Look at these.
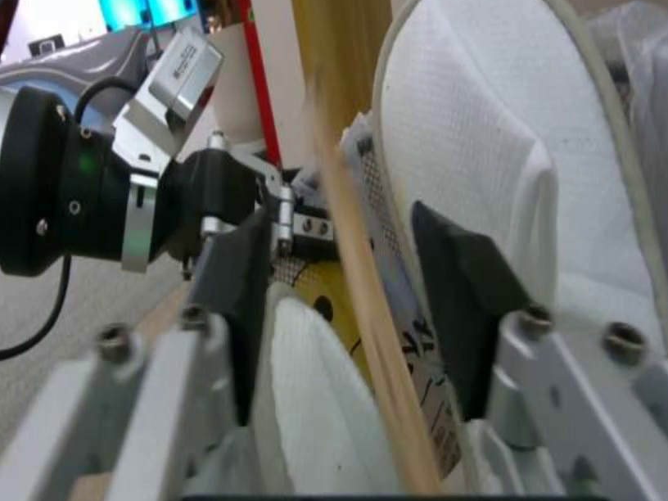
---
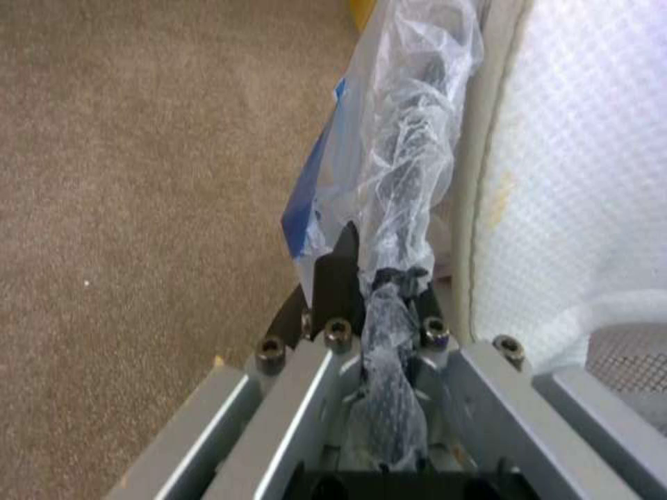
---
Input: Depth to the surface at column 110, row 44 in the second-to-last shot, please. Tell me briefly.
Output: Around 4.62 meters.
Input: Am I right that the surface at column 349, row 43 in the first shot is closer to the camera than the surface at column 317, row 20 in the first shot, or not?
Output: No.
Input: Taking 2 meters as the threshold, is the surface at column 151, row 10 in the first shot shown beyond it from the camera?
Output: Yes.
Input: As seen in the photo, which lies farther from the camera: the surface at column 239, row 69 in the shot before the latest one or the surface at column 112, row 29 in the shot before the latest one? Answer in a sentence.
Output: The surface at column 112, row 29 in the shot before the latest one, it's more distant.
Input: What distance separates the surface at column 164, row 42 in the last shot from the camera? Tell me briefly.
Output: 0.49 meters, roughly.
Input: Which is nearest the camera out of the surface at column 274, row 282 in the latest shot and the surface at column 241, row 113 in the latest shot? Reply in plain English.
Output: Should be the surface at column 274, row 282 in the latest shot.
